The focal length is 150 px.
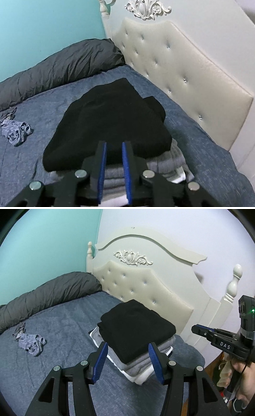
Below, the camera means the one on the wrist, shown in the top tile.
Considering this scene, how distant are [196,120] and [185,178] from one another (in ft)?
0.83

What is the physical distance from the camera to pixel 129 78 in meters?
0.85

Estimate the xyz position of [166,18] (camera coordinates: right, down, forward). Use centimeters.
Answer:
(14.5, -30.3, 45.7)

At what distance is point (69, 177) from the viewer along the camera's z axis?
2.62 inches

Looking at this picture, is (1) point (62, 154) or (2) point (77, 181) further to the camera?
(1) point (62, 154)

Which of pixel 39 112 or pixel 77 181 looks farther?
pixel 39 112

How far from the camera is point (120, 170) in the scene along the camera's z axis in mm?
241

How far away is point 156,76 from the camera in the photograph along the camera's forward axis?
67.9cm

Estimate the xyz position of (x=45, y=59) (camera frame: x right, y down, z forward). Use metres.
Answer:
(-0.670, -0.382, 1.070)

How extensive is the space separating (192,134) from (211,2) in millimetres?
401

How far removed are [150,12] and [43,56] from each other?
1.03m

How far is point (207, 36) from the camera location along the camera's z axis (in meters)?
0.33

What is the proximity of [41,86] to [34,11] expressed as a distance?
2.278ft

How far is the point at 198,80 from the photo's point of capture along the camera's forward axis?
16.72 inches

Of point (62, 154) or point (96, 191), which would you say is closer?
point (96, 191)

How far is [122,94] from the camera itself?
330 mm

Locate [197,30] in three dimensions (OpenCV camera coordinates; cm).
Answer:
(20.6, -20.8, 35.7)

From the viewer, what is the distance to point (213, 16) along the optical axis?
10.99 inches

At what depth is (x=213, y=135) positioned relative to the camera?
422 millimetres

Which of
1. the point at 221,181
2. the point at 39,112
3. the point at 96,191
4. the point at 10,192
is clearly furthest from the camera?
the point at 39,112

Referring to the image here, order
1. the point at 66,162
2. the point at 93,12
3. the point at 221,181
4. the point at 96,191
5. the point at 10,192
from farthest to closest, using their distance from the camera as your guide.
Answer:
the point at 93,12 → the point at 10,192 → the point at 221,181 → the point at 66,162 → the point at 96,191

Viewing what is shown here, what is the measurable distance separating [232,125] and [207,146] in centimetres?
11.0
